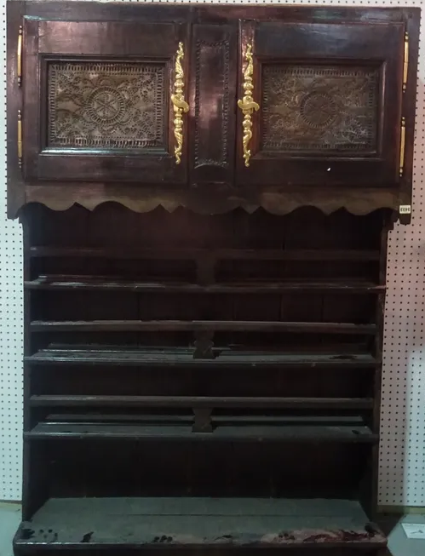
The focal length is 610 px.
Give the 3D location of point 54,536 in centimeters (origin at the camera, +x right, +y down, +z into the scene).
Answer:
(-51, 83, 195)

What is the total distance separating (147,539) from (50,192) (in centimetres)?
114

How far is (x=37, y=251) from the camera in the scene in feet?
6.39

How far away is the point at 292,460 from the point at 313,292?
0.66 m

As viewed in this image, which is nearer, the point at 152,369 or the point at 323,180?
the point at 323,180

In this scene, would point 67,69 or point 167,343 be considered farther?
point 167,343

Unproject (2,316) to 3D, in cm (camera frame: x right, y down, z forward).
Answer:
(-75, 14, 216)

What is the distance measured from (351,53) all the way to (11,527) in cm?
193

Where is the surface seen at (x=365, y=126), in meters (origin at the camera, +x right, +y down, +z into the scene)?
(0.45, -0.44, 1.77)

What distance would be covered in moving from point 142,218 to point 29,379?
0.65 metres

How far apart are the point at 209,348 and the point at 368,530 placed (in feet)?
2.60

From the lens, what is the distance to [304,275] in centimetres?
211

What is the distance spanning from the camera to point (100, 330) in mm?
1992

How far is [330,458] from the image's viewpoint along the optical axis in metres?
2.22

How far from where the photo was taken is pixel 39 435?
1.98 meters

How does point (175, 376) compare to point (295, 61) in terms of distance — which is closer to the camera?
point (295, 61)

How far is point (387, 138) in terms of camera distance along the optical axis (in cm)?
177

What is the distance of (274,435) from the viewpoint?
2.03 meters

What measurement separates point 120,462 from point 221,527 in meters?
0.43

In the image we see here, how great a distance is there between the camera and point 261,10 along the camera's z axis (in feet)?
5.65

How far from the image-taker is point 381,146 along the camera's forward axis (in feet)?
5.81
